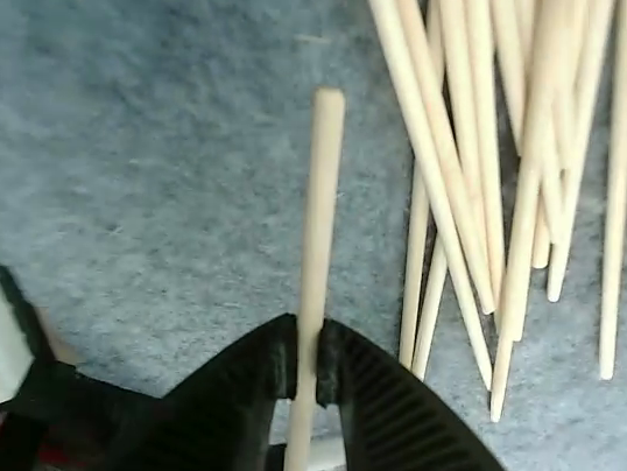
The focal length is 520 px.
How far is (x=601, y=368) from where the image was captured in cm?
21.8

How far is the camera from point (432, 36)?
130mm

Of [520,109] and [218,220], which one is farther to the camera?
[218,220]

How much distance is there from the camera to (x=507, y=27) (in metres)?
0.123

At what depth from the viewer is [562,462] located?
26.7cm

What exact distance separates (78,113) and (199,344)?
0.099m

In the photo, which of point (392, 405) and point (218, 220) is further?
point (218, 220)

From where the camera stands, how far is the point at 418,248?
0.173 metres

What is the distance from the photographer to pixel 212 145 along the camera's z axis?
15.2cm

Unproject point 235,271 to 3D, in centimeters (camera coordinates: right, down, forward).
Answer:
(-2.7, 1.2, 18.4)

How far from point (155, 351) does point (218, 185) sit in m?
0.085

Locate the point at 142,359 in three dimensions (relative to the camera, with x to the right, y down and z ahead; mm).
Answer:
(-68, 49, 214)

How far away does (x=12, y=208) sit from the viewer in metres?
0.167

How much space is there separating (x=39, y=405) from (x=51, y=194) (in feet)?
0.332

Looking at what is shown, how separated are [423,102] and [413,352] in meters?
0.109

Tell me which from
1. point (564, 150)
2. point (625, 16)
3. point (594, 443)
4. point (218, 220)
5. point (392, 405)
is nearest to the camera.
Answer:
point (392, 405)

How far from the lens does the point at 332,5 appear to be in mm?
126

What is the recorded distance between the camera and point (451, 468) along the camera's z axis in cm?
8.2

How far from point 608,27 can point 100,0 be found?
0.122 metres

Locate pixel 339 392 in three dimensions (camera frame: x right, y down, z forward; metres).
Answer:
(0.006, 0.033, 0.110)

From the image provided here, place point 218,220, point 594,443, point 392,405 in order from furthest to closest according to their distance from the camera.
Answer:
point 594,443, point 218,220, point 392,405

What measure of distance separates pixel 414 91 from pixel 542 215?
62 millimetres

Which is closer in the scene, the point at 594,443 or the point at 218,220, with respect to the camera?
the point at 218,220
